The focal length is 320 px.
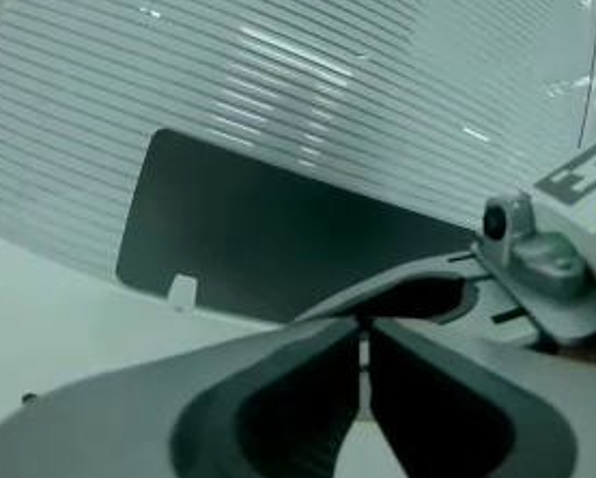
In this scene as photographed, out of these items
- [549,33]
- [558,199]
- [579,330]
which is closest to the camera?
[579,330]

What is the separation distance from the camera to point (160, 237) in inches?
18.16

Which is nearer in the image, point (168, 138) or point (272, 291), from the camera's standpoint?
point (168, 138)

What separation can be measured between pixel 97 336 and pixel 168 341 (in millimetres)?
87

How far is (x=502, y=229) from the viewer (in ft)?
0.44

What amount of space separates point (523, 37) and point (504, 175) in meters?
0.31

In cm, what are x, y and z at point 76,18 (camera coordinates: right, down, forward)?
(-35.5, -30.7, 38.7)

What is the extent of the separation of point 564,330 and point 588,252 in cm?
2.8

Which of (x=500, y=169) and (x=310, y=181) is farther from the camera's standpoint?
(x=500, y=169)

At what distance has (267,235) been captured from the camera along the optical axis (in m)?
0.48

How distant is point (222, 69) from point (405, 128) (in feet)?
1.01

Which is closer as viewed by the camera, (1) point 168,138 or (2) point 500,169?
(1) point 168,138

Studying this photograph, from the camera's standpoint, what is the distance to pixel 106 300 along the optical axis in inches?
17.67

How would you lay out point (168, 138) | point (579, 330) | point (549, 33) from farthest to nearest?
point (549, 33), point (168, 138), point (579, 330)

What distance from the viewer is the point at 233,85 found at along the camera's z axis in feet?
1.46

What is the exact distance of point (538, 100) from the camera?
524 mm

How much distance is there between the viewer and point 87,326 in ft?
1.25

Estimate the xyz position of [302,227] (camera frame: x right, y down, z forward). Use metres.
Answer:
(0.006, -0.017, 0.482)

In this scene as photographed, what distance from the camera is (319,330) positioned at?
0.11m

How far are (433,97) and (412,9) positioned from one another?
16.6 cm

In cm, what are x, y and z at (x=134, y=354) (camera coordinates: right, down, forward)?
(-19.0, 13.7, 37.4)

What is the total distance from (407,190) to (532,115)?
1.125ft

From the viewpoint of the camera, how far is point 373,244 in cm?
50.8
